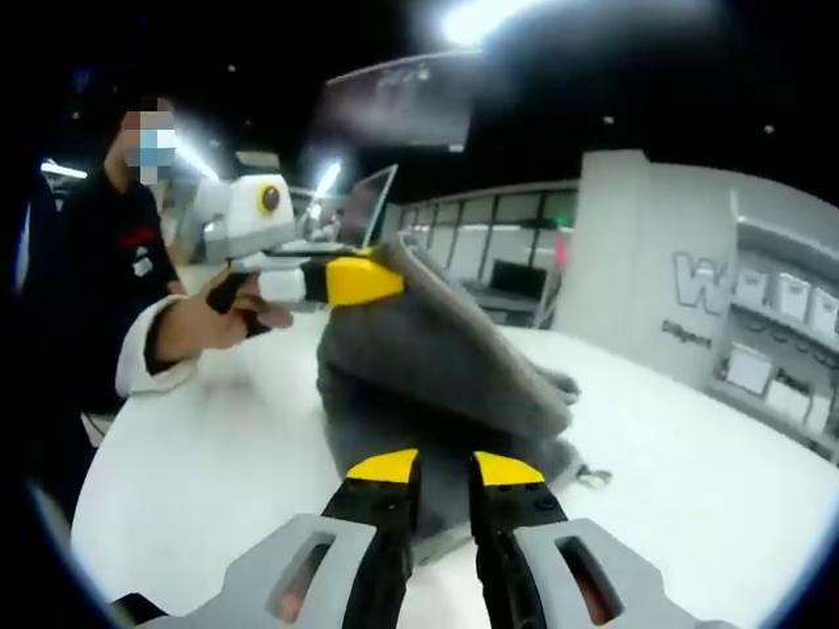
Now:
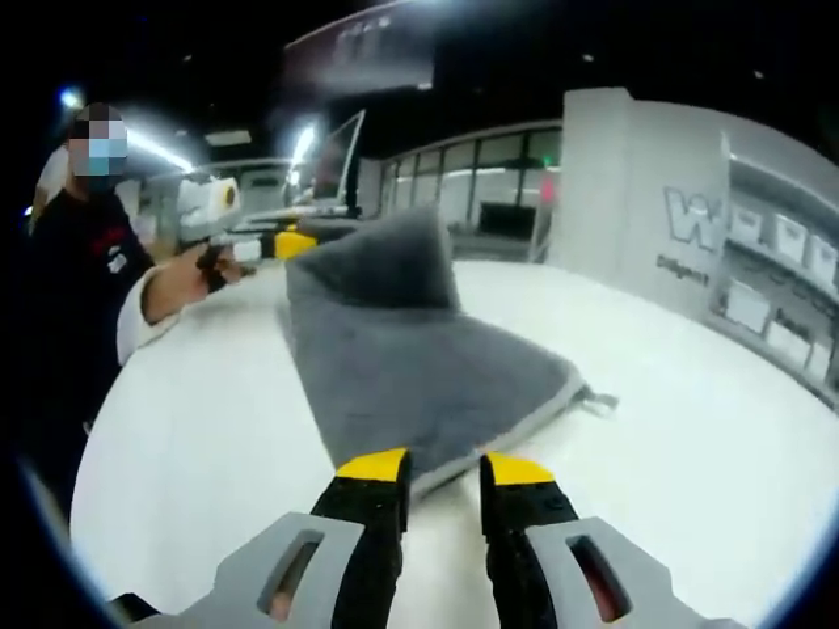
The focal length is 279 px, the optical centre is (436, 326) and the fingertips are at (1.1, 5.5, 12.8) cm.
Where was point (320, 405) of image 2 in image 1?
[339, 453]
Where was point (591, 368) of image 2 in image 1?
[590, 444]
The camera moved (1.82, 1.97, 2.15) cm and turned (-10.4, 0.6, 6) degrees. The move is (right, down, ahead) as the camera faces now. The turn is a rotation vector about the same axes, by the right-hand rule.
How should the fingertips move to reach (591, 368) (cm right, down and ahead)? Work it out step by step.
Same point in image 1: (590, 444)
Lens distortion: too large to triangulate
Depth by eye ≈ 26.6 cm
Right of the camera ≈ 16.8 cm
Down from the camera ≈ 4.6 cm
From the fingertips = (right, down, depth) - fingertips = (16.8, 4.6, 26.6) - (1.1, 5.5, 12.8) = (15.7, -0.9, 13.8) cm
If I closed now, would that point be between the fingertips? no
